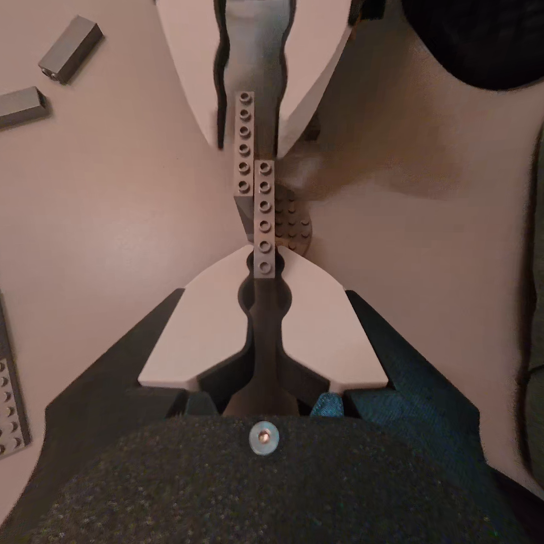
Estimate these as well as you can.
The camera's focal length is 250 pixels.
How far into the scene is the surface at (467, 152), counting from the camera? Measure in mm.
approx. 174 mm
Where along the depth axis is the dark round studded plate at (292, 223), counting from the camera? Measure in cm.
approx. 15.9 cm
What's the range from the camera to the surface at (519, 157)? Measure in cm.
approx. 17.4 cm
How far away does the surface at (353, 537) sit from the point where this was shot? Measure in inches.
approx. 1.5 in
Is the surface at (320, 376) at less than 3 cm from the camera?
nope
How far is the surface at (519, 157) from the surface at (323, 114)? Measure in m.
approx. 0.140 m
